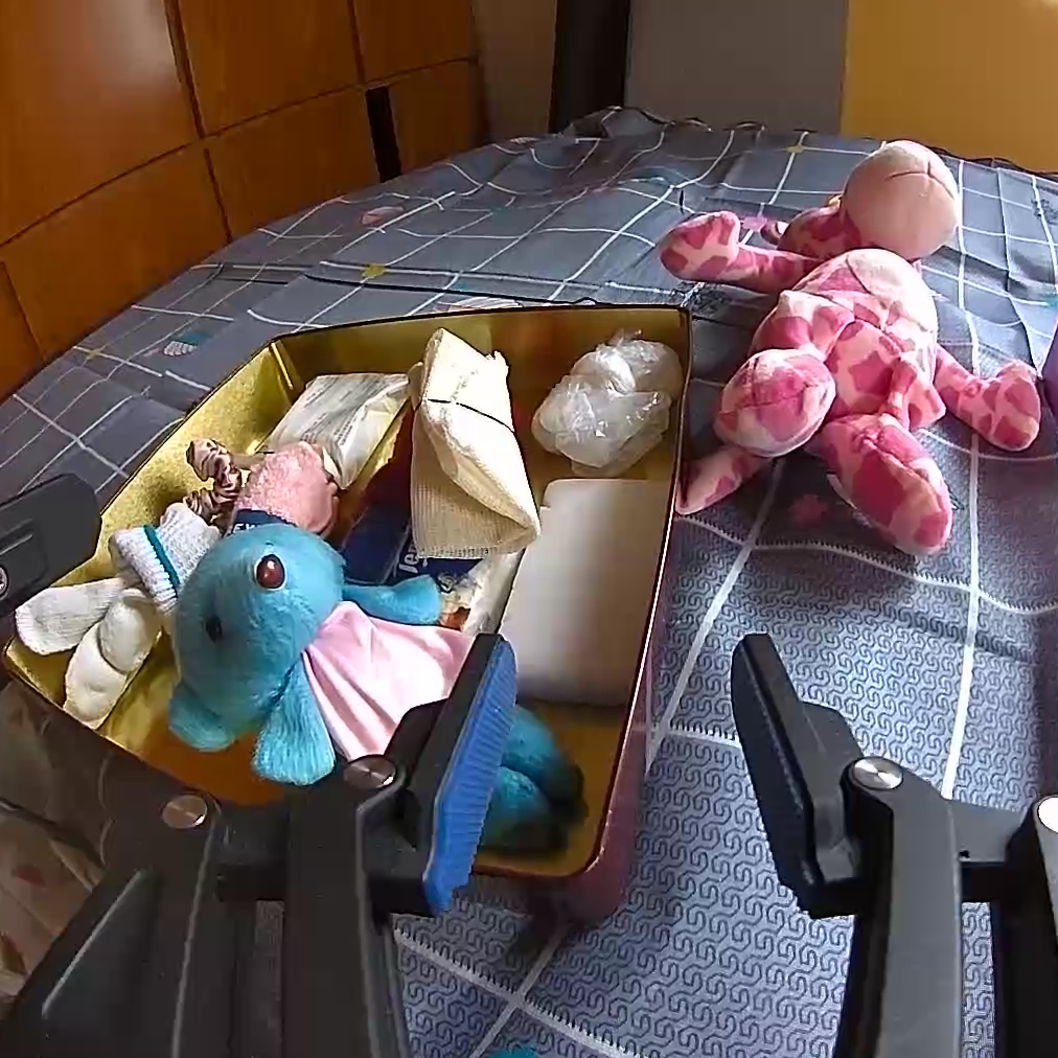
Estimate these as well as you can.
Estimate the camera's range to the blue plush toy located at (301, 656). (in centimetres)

17.4

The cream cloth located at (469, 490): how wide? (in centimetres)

4.1

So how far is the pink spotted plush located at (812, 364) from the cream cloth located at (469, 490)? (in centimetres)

13.1

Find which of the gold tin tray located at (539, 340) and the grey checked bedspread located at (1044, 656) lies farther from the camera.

gold tin tray

